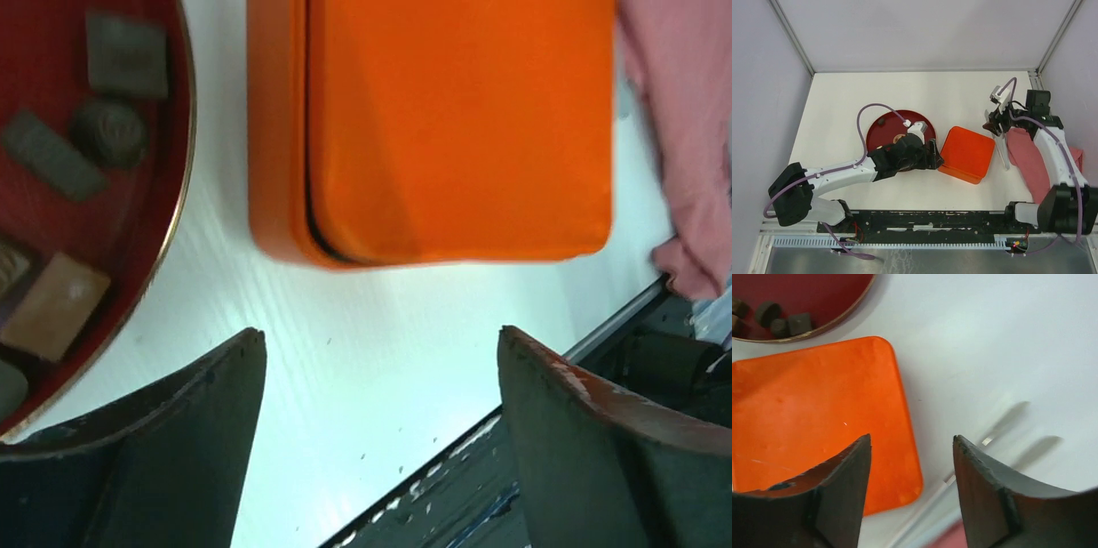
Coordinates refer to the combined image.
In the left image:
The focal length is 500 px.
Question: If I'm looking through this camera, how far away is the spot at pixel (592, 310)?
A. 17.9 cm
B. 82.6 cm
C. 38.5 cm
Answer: C.

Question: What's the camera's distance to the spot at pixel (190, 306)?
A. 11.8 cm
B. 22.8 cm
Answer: B.

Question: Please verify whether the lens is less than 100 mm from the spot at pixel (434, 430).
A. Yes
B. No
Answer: B.

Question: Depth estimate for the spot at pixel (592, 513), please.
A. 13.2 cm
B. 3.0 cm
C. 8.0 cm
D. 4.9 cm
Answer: C.

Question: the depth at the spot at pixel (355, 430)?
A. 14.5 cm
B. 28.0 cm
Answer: B.

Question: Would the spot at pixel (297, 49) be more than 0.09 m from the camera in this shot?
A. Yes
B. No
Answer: A.

